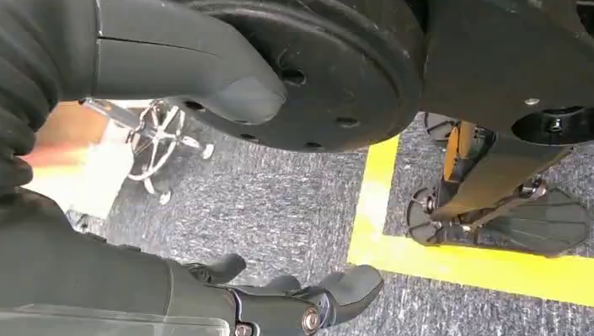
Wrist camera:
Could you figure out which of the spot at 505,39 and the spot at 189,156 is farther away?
spot at 189,156
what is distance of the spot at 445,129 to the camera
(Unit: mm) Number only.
682
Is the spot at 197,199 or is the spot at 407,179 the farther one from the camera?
spot at 197,199
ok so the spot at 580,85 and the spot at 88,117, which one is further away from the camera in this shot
spot at 88,117
